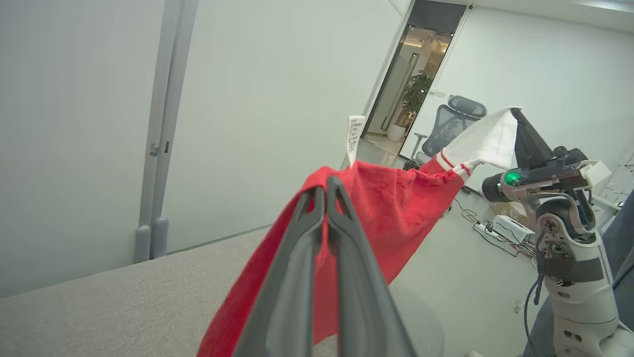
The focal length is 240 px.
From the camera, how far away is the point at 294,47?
80.4 centimetres

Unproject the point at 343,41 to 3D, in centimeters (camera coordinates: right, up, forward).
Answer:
(10.4, 50.9, 95.2)

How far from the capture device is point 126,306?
0.350 meters

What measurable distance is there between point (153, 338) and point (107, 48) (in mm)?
536

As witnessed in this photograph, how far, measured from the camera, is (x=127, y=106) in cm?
53.2

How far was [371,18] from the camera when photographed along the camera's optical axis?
100.5 cm

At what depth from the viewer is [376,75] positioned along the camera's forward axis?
4.039 ft

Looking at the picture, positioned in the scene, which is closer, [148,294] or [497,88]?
[148,294]

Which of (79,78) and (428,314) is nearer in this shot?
(79,78)

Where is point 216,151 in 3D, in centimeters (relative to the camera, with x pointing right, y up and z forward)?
(-32.1, 6.0, 76.8)

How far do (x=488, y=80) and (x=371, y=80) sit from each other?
2304 millimetres

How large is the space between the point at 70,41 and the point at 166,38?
17.3cm

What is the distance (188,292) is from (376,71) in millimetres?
1205

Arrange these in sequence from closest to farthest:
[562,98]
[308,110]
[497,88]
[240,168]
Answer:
[240,168] < [308,110] < [562,98] < [497,88]

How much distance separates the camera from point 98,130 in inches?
20.05

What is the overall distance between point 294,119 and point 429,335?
2.611 feet

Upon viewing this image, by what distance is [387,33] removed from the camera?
1138mm

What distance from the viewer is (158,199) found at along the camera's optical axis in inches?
27.17

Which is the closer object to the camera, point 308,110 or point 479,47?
point 308,110

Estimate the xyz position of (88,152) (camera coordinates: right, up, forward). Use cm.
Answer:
(-50.6, 3.8, 51.4)

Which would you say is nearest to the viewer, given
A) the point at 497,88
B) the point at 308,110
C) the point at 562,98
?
the point at 308,110

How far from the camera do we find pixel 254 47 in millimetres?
703

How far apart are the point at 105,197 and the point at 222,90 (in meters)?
0.406
